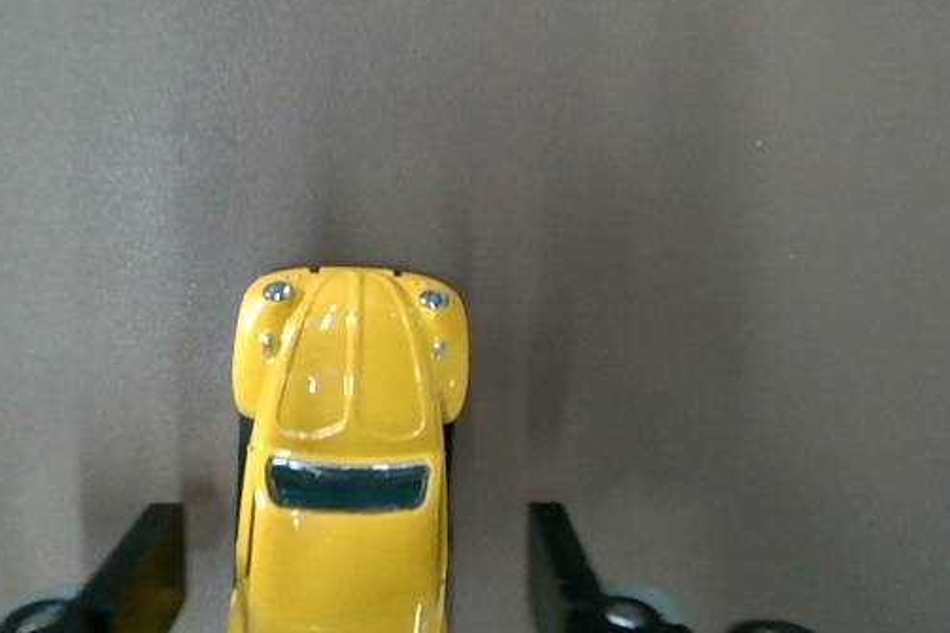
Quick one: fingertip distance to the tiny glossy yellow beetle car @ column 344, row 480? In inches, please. My estimate: 1.4 in.
